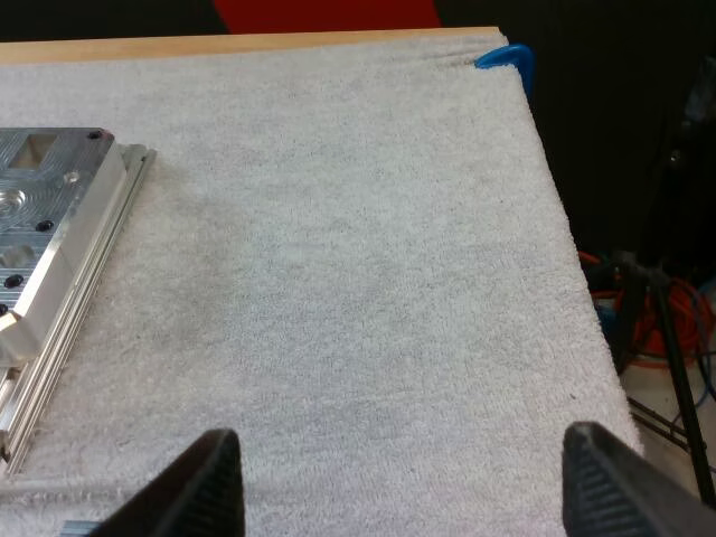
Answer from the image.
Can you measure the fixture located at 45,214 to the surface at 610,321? 94.4 cm.
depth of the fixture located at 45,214 41.8 cm.
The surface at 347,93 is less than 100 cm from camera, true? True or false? True.
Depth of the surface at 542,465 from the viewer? 36.0 cm.
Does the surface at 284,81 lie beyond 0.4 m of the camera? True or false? True.
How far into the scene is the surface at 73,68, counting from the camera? 64.8 cm.
